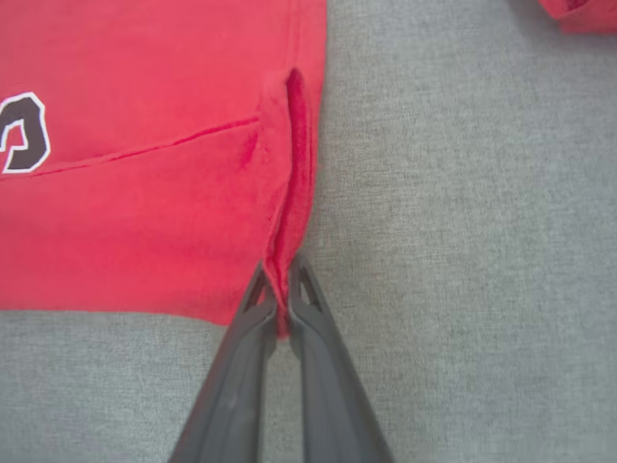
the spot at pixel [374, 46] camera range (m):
0.157
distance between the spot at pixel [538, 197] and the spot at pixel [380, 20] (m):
0.110
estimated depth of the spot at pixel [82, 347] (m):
0.132
